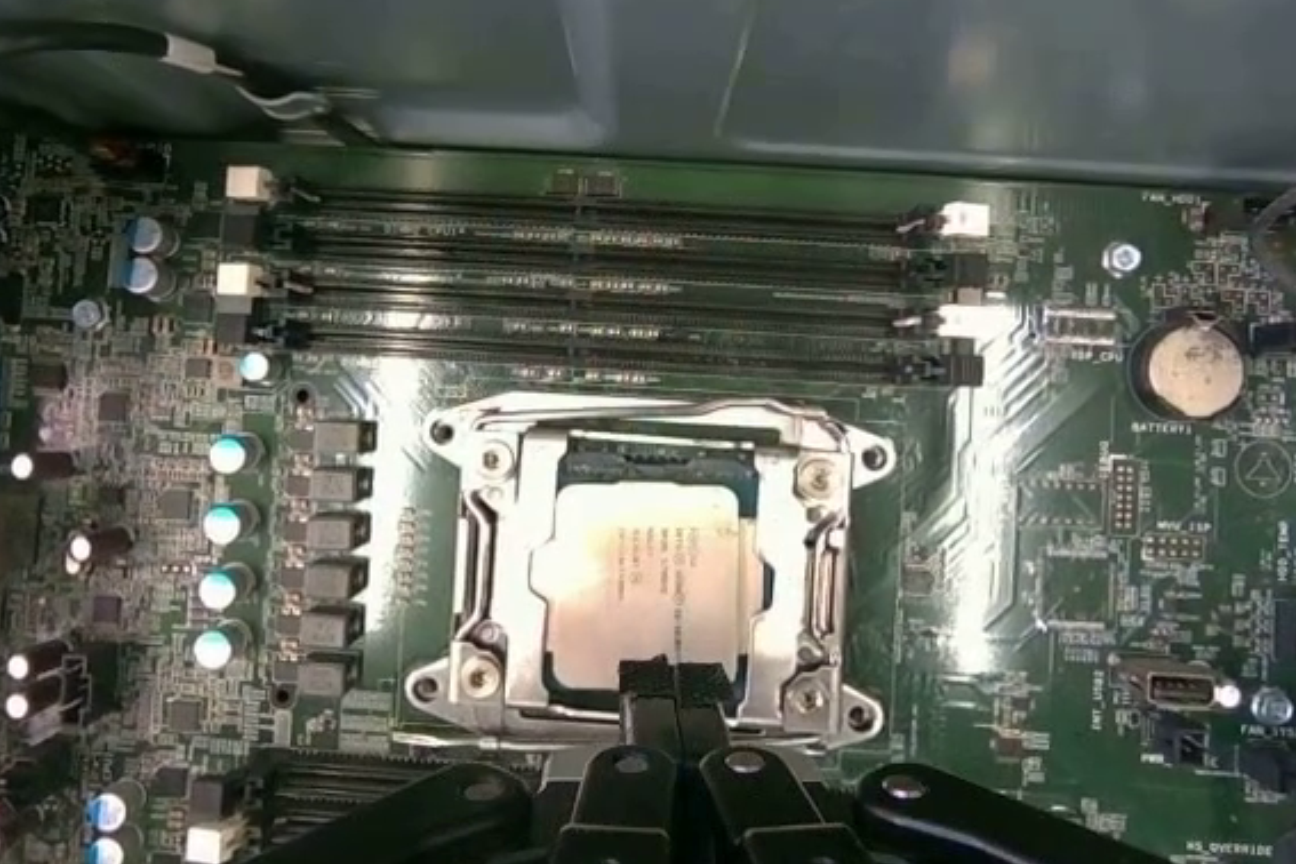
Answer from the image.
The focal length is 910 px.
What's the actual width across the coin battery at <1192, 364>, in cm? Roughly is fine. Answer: Around 2 cm.
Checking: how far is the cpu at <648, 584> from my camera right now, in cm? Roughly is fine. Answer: Around 19 cm.
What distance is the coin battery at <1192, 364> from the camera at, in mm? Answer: Around 193 mm.
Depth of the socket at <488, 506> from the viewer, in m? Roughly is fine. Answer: Around 0.20 m.
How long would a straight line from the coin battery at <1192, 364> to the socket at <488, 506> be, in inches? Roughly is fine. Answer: Around 6 in.
